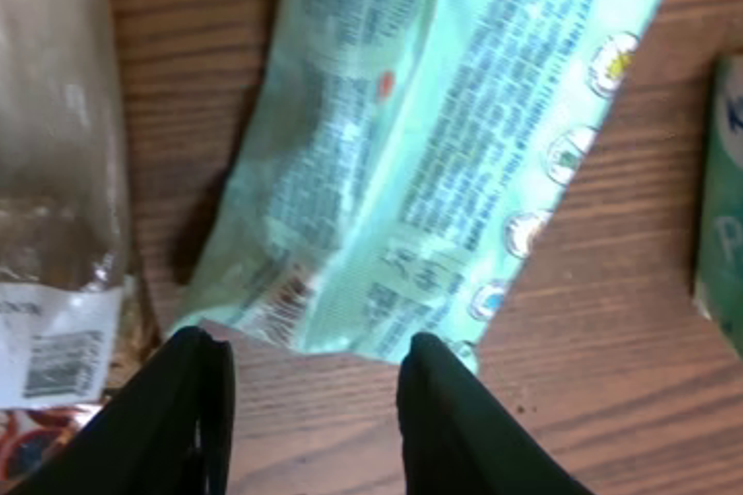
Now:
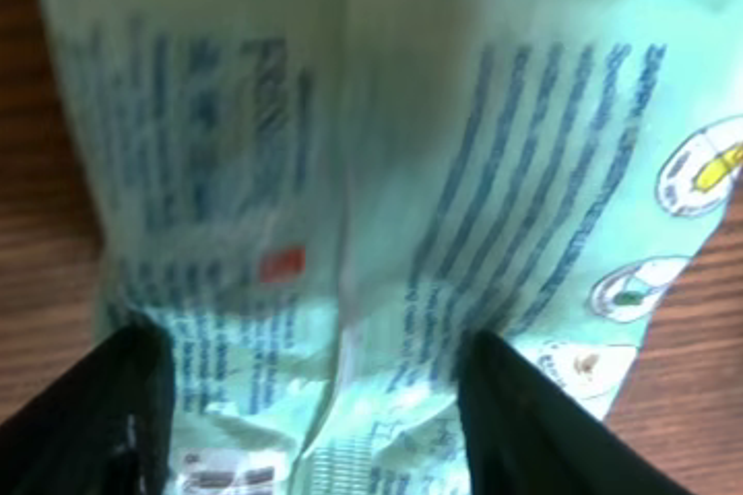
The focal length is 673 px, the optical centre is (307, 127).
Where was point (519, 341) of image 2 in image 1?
[500, 196]
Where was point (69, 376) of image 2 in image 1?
on the gripper
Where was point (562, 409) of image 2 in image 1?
on the gripper
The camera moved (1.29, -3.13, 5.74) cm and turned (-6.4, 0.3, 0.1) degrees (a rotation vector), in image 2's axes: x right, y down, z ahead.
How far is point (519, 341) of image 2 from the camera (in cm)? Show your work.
Match in image 1: (500, 196)
Lens distortion: small
Without the rotation = (500, 196) rotated by (6.4, -0.3, -0.1) degrees = (495, 120)
Disparity in y = 120 - 341 = -221 px
Pixels from centre = 120 - 127 = -7 px
Depth = (focal length * move down - pixels from centre * move ahead) / disparity = (673 * (-3.13) - (-7) * 5.74) / (-221) = (-2106.49 - (-40.18)) / (-221) = -2066.31 / (-221) = 9.3 cm
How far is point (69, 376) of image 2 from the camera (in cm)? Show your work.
Match in image 1: it moves with the camera, so can't triangulate
Depth ~ 7.7 cm
